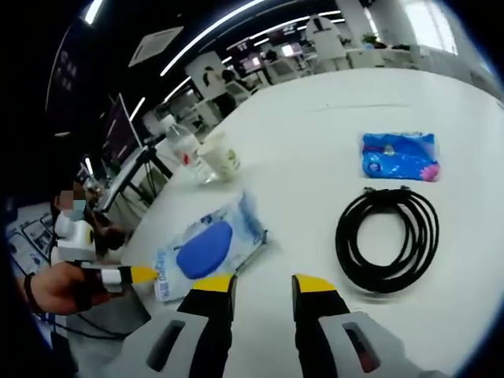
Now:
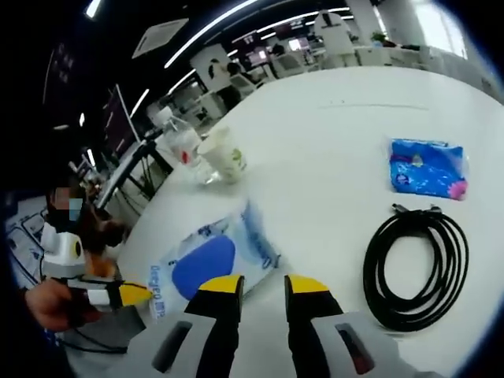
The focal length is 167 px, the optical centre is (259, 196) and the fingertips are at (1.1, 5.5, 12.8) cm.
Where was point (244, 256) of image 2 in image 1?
[239, 236]
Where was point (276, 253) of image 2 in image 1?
[264, 229]
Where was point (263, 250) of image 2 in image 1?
[254, 229]
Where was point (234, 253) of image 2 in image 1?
[231, 235]
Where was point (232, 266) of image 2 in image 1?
[229, 246]
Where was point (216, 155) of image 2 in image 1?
[214, 156]
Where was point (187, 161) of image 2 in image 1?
[187, 163]
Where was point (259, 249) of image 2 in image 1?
[252, 229]
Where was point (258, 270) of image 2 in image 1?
[250, 246]
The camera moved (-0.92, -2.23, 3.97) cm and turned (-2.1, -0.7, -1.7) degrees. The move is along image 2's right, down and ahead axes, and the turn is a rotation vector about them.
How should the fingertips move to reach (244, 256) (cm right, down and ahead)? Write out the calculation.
Same point in image 1: (239, 236)
Lens distortion: small
With the camera's turn undone = (239, 236) rotated by (2.1, 0.7, 1.7) degrees = (240, 229)
Disparity in y = 229 − 256 = -27 px
Pixels from centre = 229 − 196 = 33 px
Depth = (focal length × move down − pixels from centre × move ahead) ÷ disparity = (167 × (-2.23) − 33 × 3.97) ÷ (-27) = (-372.41 − 131.01) ÷ (-27) = -503.42 ÷ (-27) = 18.6 cm
Right of the camera ≈ -1.7 cm
Down from the camera ≈ 7.0 cm
Offset = (right, down, depth) − fingertips = (-1.7, 7.0, 18.6) − (1.1, 5.5, 12.8) = (-2.8, 1.5, 5.8) cm
Between the fingers? no
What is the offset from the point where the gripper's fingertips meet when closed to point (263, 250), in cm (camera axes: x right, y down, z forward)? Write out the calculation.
Same point in image 1: (254, 229)
Lens distortion: too large to triangulate
Depth ≈ 17.1 cm
Right of the camera ≈ 0.5 cm
Down from the camera ≈ 5.8 cm
Offset = (right, down, depth) − fingertips = (0.5, 5.8, 17.1) − (1.1, 5.5, 12.8) = (-0.6, 0.3, 4.3) cm
Between the fingers? no
